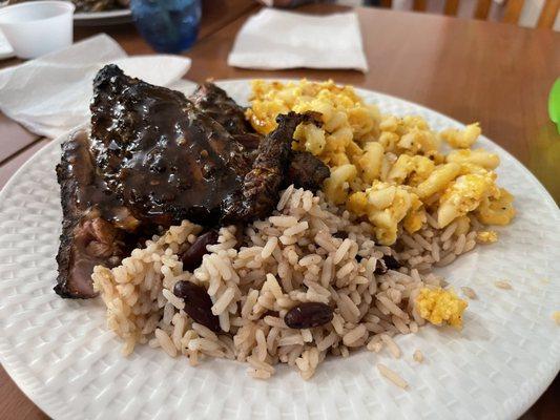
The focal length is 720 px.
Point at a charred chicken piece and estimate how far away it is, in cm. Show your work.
Position in the image: (181, 155)
Opposite edges: (92, 118), (275, 195)
Size in the image = sqrt((275 - 92)^2 + (195 - 118)^2) = 199 px
Real size ≈ 8.6 cm
Distance = focal length * real size / size in the image = 720 * 8.6 / 199 = 31.1 cm
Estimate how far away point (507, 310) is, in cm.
28.9
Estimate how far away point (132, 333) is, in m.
0.28
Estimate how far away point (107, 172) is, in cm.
31.7
